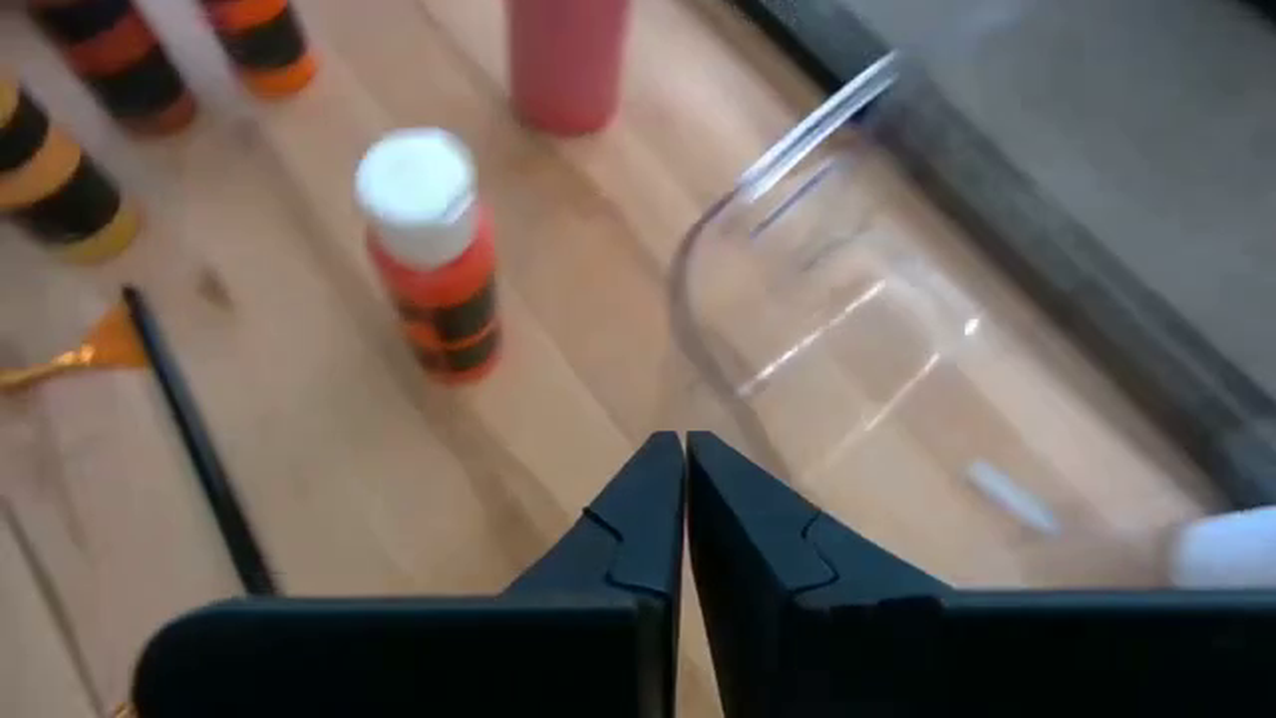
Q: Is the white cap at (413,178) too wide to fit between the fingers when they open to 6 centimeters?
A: No.
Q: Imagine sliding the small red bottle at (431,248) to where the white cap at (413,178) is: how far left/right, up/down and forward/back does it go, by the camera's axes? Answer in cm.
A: Left: 0.2 centimeters, up: 1.5 centimeters, back: 0.8 centimeters.
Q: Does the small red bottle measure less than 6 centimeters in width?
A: Yes.
